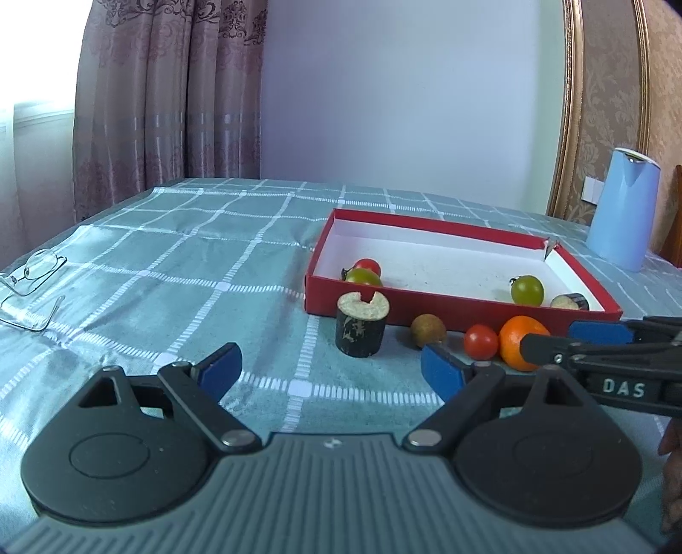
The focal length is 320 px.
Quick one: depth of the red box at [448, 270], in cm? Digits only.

33.5

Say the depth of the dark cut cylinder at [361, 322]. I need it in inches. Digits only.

7.8

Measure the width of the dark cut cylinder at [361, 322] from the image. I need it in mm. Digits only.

32

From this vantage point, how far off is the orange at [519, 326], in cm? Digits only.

20.0

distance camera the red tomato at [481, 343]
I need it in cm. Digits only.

20.5

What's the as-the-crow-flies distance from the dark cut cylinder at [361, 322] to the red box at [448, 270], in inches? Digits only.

7.1

